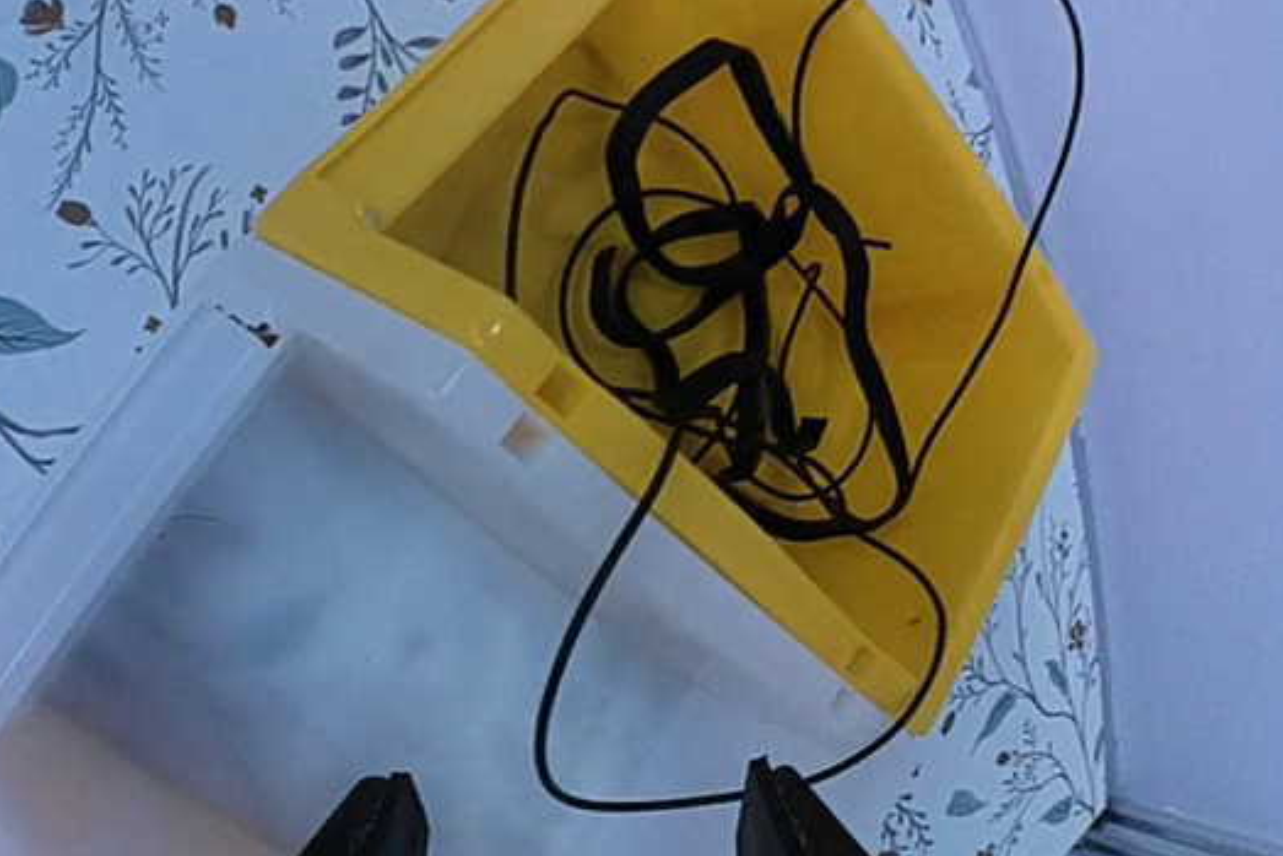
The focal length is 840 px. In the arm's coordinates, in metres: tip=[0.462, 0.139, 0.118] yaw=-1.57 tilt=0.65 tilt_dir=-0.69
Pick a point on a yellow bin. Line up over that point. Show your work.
Yellow bin: pixel (459, 123)
Going straight down, the gripper lands at: (376, 622)
Error right in the image: about 0.010 m
Error up in the image: about 0.108 m
Image right, in the arm's axes = (cos(yaw), sin(yaw)) = (cos(-1.57), sin(-1.57)) = (0.001, -1.000)
Image up, in the arm's axes = (-sin(yaw), cos(yaw)) = (1.000, 0.001)
Move = error right * image right + error up * image up = 0.010 * (0.001, -1.000) + 0.108 * (1.000, 0.001) = (0.108, -0.010) m
Goal = tip + move = (0.462, 0.139) + (0.108, -0.010) = (0.570, 0.129) m
Distance to move = sqrt(0.108^2 + (-0.010)^2) = 0.108 m
Lined up to begin with (within 0.02 m)? 0.108 >= 0.02, so no
